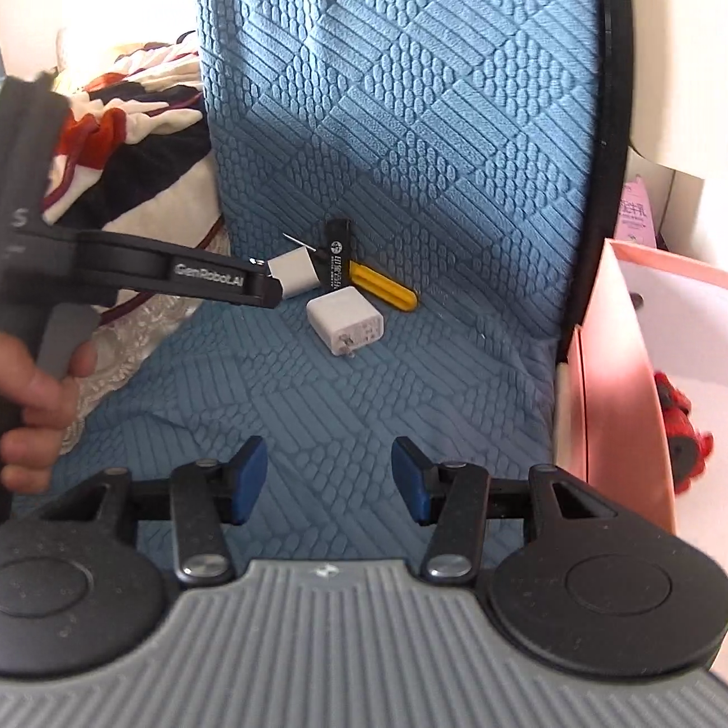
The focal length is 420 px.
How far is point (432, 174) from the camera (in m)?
0.310
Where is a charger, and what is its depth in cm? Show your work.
Location: (342, 317)
Opposite edges: (332, 291), (360, 347)
Span in the image = √((360 − 332)² + (347 − 291)²) = 63 px
Real span ≈ 5.8 cm
Distance = focal length × real span ÷ span in the image = 420 × 5.8 ÷ 63 = 38.7 cm
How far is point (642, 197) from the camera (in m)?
0.888
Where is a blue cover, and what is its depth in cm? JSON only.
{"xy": [438, 125], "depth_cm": 28.1}
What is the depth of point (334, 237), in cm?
39.0
